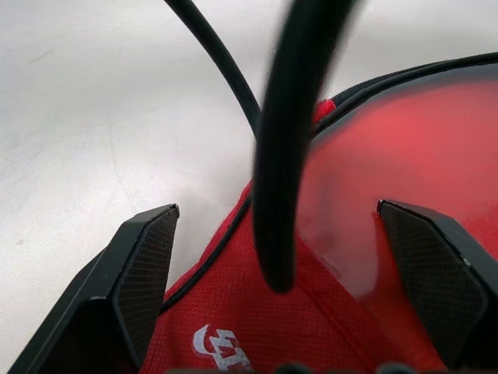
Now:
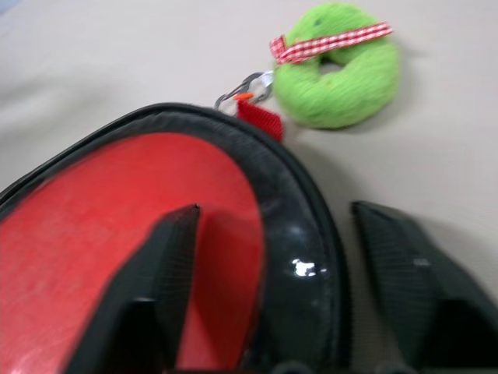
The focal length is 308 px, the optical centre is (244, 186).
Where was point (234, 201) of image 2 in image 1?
out of view
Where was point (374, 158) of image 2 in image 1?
out of view
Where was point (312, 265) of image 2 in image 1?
out of view
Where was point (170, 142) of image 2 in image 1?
out of view
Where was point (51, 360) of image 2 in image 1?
out of view
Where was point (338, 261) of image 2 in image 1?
on the gripper
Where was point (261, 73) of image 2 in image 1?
out of view
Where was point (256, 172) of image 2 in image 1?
out of view
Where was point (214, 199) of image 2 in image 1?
out of view
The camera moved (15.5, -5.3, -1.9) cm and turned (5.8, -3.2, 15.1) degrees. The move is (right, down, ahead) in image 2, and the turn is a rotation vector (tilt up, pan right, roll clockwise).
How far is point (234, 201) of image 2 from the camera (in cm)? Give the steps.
Same point in image 1: out of view, so can't triangulate
Depth ~ 11.1 cm
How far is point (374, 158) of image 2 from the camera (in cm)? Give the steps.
Same point in image 1: out of view, so can't triangulate
Depth ~ 12.9 cm
